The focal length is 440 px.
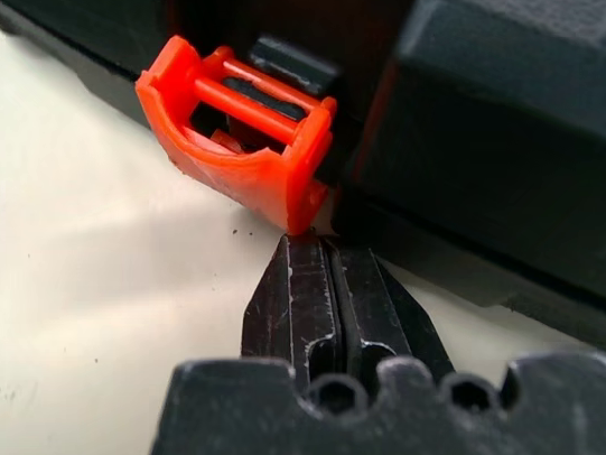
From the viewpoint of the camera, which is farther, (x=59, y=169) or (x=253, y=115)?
(x=59, y=169)

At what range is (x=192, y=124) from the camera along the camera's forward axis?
72 mm

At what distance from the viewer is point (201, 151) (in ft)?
0.21

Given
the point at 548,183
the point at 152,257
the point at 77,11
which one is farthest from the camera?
the point at 152,257

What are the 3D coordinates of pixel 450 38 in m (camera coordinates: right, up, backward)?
(0.017, 0.021, -0.051)

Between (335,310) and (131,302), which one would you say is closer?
(335,310)

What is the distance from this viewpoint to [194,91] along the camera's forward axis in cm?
6.9

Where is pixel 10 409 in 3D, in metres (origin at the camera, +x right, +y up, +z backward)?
(-0.060, -0.038, -0.088)

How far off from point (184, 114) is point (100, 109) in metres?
0.06

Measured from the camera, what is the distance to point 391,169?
67 millimetres

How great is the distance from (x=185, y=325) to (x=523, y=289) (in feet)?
0.22

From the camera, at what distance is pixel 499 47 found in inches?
2.00

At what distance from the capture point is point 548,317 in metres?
0.08

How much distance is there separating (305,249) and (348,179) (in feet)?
0.05

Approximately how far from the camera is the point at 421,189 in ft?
0.22

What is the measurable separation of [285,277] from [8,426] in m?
0.07

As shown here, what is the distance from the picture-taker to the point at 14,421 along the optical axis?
8.7 centimetres
